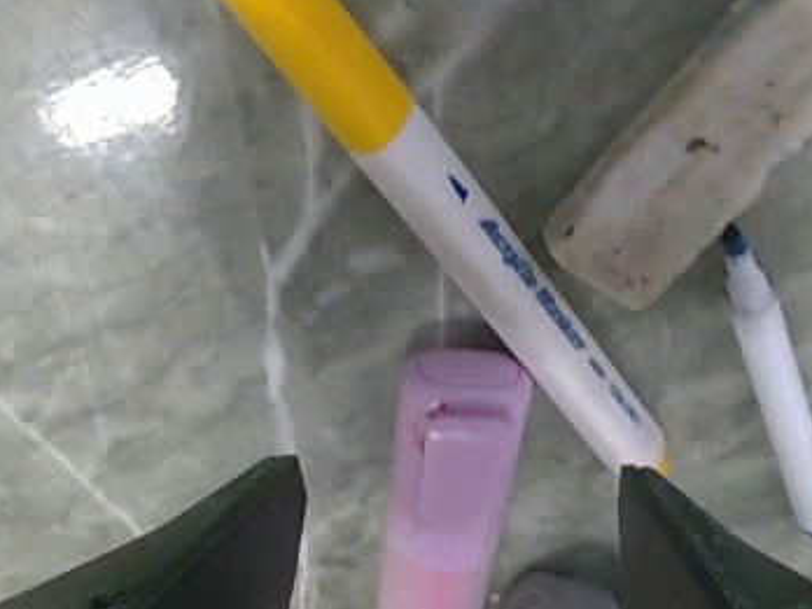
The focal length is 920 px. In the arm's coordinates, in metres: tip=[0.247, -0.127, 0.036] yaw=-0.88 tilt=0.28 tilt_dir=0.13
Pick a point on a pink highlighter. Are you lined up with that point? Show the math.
Pink highlighter: at (465, 400)
Spot straight below the gripper: (451, 421)
Error right in the image: about 0.003 m
Error up in the image: about 0.003 m
Image right, in the arm's axes = (cos(yaw), sin(yaw)) = (cos(-0.88), sin(-0.88)) = (0.637, -0.771)
Image up, in the arm's axes = (-sin(yaw), cos(yaw)) = (0.771, 0.637)
Move = error right * image right + error up * image up = 0.003 * (0.637, -0.771) + 0.003 * (0.771, 0.637) = (0.004, 0.000) m
Target = tip + move = (0.247, -0.127) + (0.004, 0.000) = (0.251, -0.127) m
Distance to move = sqrt(0.004^2 + 0.000^2) = 0.004 m
Lined up (within 0.02 m)? 0.004 < 0.02, so yes
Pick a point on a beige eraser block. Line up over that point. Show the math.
Beige eraser block: at (775, 73)
Spot straight below the gripper: (451, 421)
Error right in the image: about 0.048 m
Error up in the image: about 0.060 m
Image right, in the arm's axes = (cos(yaw), sin(yaw)) = (cos(-0.88), sin(-0.88)) = (0.637, -0.771)
Image up, in the arm's axes = (-sin(yaw), cos(yaw)) = (0.771, 0.637)
Move = error right * image right + error up * image up = 0.048 * (0.637, -0.771) + 0.060 * (0.771, 0.637) = (0.077, 0.001) m
Target = tip + move = (0.247, -0.127) + (0.077, 0.001) = (0.324, -0.126) m
Distance to move = sqrt(0.077^2 + 0.001^2) = 0.077 m
Lined up to begin with (within 0.02 m)? 0.077 >= 0.02, so no
